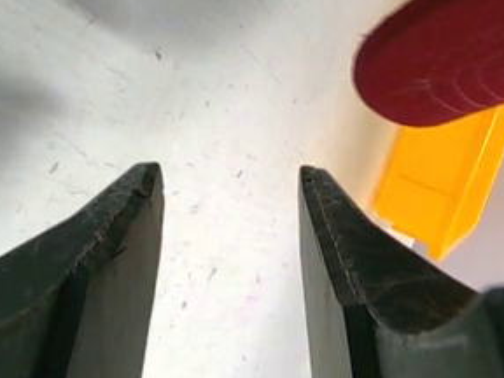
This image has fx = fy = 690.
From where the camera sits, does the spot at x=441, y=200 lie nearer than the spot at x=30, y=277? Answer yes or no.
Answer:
no
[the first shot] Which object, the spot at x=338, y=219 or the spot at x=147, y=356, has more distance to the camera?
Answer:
the spot at x=147, y=356
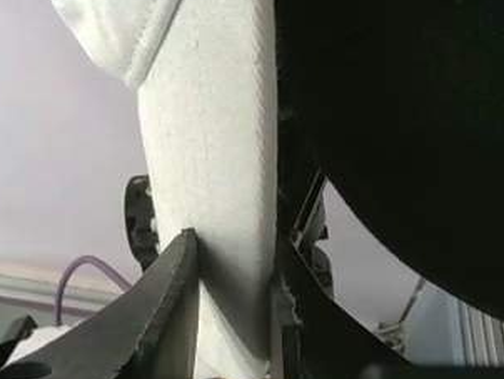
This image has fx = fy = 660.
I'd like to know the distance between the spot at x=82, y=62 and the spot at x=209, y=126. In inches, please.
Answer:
22.1 inches
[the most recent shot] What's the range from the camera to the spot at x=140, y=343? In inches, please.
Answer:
3.3 inches
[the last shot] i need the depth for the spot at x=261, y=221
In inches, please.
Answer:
5.0 inches
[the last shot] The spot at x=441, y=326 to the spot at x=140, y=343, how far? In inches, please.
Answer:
27.4 inches
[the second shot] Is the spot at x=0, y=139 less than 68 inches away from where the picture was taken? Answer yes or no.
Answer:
yes
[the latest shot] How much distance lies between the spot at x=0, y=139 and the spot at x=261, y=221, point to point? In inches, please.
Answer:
26.9 inches
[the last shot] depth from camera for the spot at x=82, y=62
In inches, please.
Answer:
25.5 inches
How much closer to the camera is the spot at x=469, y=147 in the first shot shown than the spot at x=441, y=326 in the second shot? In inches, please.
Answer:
8.3 inches
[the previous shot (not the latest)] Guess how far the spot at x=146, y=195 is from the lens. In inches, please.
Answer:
5.0 inches
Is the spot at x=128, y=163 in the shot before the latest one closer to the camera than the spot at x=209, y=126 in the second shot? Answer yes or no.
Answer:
no
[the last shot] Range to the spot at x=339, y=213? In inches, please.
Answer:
30.5 inches
